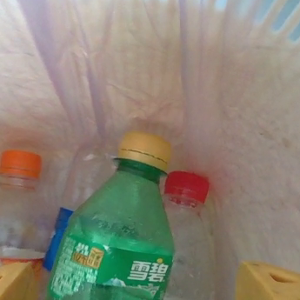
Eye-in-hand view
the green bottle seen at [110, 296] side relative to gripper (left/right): left
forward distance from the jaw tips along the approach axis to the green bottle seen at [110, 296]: 0.04 m
